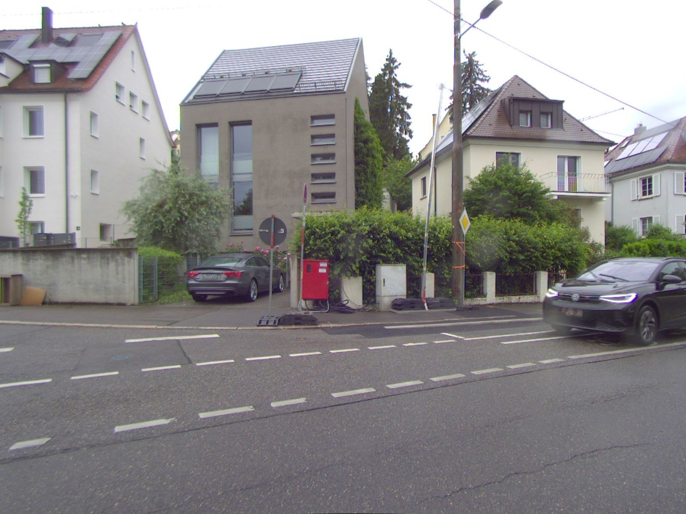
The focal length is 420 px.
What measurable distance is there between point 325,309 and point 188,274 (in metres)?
4.10

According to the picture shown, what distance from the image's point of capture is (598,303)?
815cm

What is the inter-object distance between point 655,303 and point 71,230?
22494 mm

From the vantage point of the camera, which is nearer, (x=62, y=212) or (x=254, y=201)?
(x=254, y=201)

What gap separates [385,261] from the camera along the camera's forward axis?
37.6ft

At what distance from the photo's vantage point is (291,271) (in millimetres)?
11311

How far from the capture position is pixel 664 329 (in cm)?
901

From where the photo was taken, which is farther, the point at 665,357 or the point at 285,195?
the point at 285,195

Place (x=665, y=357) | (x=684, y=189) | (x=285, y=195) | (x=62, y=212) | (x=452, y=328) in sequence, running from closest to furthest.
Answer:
(x=665, y=357)
(x=452, y=328)
(x=285, y=195)
(x=62, y=212)
(x=684, y=189)

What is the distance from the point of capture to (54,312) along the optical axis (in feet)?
32.1

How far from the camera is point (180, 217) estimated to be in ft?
51.1

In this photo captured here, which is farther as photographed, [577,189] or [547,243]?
[577,189]

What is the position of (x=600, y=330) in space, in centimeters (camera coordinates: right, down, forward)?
(537, 148, 863)

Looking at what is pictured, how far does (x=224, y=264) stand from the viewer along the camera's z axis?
11.9 meters

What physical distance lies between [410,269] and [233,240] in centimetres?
997

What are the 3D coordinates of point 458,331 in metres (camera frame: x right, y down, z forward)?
(2.38, 1.46, 8.55)

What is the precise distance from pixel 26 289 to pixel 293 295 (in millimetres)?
7472

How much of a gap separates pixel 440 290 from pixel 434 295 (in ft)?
4.03

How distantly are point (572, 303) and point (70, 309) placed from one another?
11.2 m

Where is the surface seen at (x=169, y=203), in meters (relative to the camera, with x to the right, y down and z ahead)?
(-6.00, -1.77, 14.82)

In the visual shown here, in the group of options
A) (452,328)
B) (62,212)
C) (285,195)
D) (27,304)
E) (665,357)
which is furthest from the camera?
(62,212)

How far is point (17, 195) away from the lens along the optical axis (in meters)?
22.5

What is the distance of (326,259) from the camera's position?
37.5ft
